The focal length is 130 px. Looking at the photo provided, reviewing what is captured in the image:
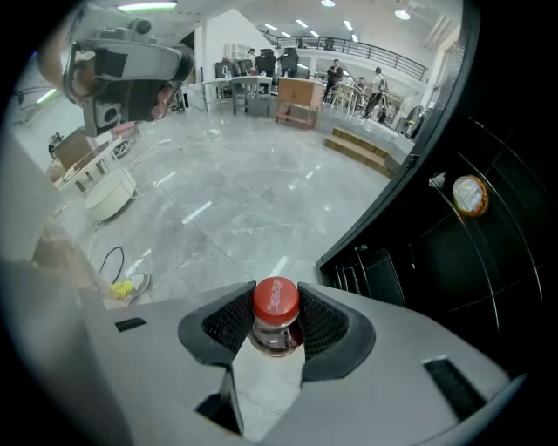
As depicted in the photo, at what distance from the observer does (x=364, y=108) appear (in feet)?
9.48

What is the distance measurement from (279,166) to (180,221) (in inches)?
33.45

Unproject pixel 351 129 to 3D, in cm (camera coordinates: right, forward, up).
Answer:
(114.4, 167.4, 142.2)

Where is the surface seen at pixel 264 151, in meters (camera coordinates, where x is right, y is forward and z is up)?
(-0.145, 1.246, 0.698)

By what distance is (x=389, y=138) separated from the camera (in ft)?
5.17

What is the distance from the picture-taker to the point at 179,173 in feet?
3.02

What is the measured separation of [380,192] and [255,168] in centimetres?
116.2

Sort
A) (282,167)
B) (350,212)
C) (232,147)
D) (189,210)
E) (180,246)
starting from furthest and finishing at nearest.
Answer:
1. (232,147)
2. (282,167)
3. (350,212)
4. (189,210)
5. (180,246)

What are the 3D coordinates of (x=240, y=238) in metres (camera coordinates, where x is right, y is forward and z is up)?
(-0.193, 0.640, -0.093)

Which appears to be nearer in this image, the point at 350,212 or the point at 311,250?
the point at 311,250

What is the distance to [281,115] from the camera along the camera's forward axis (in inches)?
75.68

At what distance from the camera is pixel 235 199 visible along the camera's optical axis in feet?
2.62

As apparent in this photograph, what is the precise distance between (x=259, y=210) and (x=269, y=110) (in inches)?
102.89

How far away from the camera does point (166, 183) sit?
0.84 metres

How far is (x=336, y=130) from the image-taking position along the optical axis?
1574 millimetres

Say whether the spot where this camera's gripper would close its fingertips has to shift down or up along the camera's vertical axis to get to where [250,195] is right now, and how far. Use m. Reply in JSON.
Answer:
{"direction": "up", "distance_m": 0.209}

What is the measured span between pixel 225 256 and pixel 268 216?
31.3cm

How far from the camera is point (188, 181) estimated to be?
867 millimetres

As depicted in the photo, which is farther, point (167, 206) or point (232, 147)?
point (232, 147)

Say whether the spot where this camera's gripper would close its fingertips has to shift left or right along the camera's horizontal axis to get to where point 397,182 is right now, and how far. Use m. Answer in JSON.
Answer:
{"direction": "right", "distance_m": 0.225}

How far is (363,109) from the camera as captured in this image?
9.532ft

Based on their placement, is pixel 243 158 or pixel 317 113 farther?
pixel 317 113

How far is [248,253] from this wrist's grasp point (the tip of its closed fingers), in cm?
51.7

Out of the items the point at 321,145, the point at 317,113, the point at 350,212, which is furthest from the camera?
the point at 317,113

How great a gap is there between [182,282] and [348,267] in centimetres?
71.3

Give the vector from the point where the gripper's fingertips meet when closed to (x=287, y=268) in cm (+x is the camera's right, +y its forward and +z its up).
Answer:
(4.5, 46.5, -16.8)

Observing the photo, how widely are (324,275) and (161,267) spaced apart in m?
0.75
